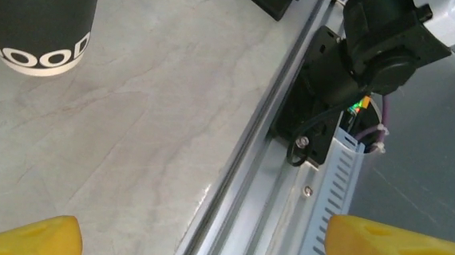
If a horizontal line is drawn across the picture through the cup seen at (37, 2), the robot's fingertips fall below it.
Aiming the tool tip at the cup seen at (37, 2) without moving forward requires 82 millimetres left and 55 millimetres up.
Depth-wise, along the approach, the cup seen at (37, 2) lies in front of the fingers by 96 millimetres.
